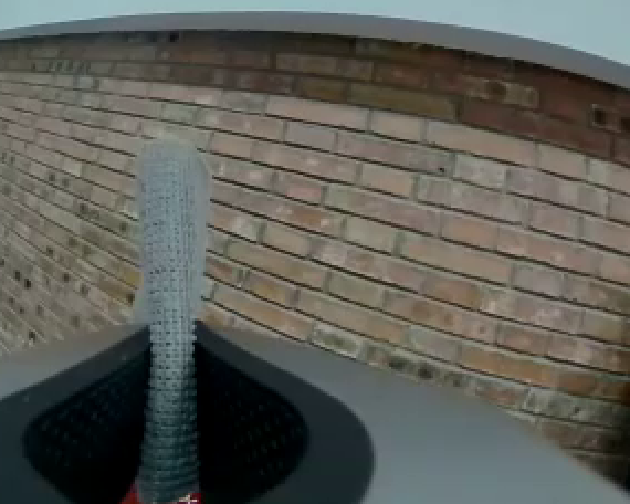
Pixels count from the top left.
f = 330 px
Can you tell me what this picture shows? A wide-angle view shows a brick wall under a pale strip, with a blue-grey, mesh-textured upright object and a smooth grey surface with a dark recessed area in the foreground.
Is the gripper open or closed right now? I can't tell for sure, because no pair of separate jaws is clearly visible.
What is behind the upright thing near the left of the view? A brick wall is behind it.
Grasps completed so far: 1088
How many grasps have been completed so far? So far, 1088 grasps have been completed.
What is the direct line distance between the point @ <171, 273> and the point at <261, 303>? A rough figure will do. 714 mm
